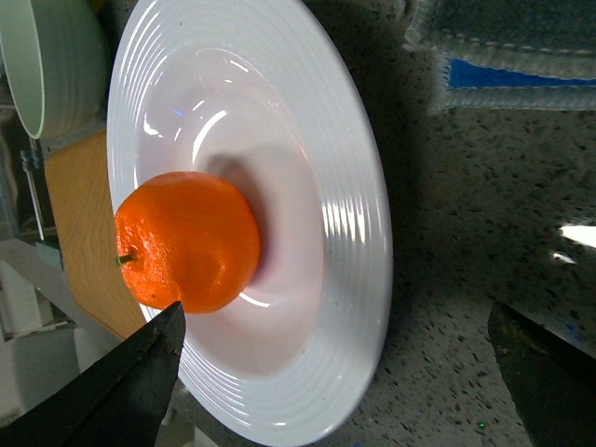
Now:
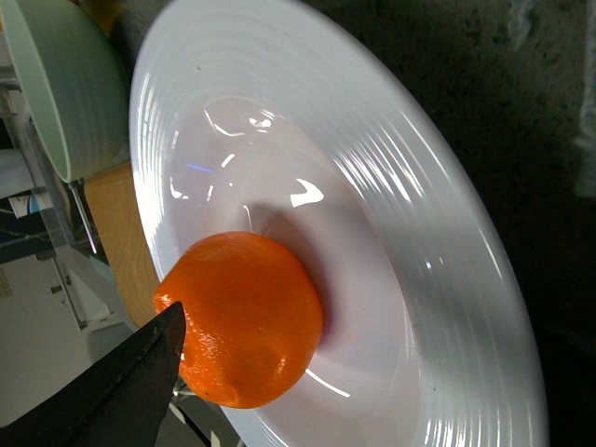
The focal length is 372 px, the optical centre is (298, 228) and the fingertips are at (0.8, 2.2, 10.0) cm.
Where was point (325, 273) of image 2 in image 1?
[266, 211]
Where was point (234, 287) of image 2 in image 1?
[188, 201]
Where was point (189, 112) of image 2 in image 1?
[171, 56]
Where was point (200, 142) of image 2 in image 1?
[177, 85]
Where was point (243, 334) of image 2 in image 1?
[191, 236]
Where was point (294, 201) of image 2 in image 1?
[248, 148]
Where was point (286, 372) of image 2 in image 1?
[224, 280]
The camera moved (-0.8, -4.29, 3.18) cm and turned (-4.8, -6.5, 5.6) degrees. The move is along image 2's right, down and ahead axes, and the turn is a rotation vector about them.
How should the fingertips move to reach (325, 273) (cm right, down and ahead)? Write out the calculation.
Match in image 1: (266, 211)
Lens distortion: small
With the camera's turn undone = (266, 211) rotated by (4.8, 6.5, -5.6) degrees = (305, 181)
Disparity in y = 181 - 273 = -92 px
Pixels from centre = 181 - 228 = -47 px
Depth = (focal length * move down - pixels from centre * move ahead) / disparity = (372 * (-4.29) - (-47) * 3.18) / (-92) = (-1595.88 - (-149.46)) / (-92) = -1446.42 / (-92) = 15.7 cm
Right of the camera = (x - centre x) * depth / focal length = (325 - 298) * 15.7 / 372 = 1.1 cm
Down from the camera = (y - centre y) * depth / focal length = (273 - 228) * 15.7 / 372 = 1.9 cm
From the fingertips = (right, down, depth) - fingertips = (1.1, 1.9, 15.7) - (0.8, 2.2, 10.0) = (0.3, -0.3, 5.7) cm
Between the fingers? no
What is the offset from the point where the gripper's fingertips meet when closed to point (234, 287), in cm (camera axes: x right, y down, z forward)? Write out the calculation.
Match in image 1: (188, 201)
Lens distortion: small
With the camera's turn undone = (188, 201) rotated by (4.8, 6.5, -5.6) degrees = (228, 179)
Disparity in y = 179 - 287 = -108 px
Pixels from centre = 179 - 228 = -49 px
Depth = (focal length * move down - pixels from centre * move ahead) / disparity = (372 * (-4.29) - (-49) * 3.18) / (-108) = (-1595.88 - (-155.82)) / (-108) = -1440.06 / (-108) = 13.3 cm
Right of the camera = (x - centre x) * depth / focal length = (234 - 298) * 13.3 / 372 = -2.3 cm
Down from the camera = (y - centre y) * depth / focal length = (287 - 228) * 13.3 / 372 = 2.1 cm
From the fingertips = (right, down, depth) - fingertips = (-2.3, 2.1, 13.3) - (0.8, 2.2, 10.0) = (-3.1, -0.1, 3.3) cm
Between the fingers? no
